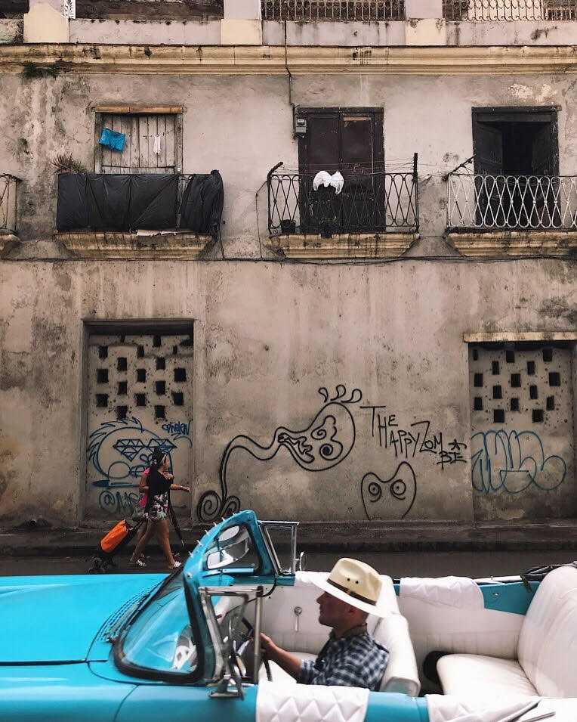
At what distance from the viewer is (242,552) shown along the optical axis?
12.0ft

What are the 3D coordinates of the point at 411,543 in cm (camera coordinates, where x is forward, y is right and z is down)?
(1000, 182, 272)

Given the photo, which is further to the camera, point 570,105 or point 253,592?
point 570,105

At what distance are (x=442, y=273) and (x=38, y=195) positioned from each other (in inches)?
285

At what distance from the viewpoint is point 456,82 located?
12.0m

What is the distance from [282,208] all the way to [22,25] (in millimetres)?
5570

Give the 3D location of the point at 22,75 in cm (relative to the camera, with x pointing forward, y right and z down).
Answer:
(1187, -470, -502)

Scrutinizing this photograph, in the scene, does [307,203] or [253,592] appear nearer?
[253,592]

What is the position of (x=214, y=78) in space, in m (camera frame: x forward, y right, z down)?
(11.96, -1.32, -5.02)

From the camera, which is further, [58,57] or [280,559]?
[58,57]

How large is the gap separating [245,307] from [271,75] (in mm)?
4182

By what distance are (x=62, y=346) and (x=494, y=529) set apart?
7.89 m

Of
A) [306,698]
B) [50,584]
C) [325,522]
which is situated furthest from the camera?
[325,522]

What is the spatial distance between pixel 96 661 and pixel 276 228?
9.62 m

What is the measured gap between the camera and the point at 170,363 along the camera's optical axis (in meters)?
12.0

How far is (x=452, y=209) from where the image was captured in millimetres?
11875

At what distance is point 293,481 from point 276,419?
1.07 metres

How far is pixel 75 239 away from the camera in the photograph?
11.4m

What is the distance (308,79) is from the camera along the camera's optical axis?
1198 centimetres

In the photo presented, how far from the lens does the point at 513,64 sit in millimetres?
11938

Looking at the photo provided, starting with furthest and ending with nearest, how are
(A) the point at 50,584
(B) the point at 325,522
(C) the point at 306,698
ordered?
(B) the point at 325,522 → (A) the point at 50,584 → (C) the point at 306,698

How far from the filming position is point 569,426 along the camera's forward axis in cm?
1182

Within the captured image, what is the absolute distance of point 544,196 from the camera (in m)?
11.8
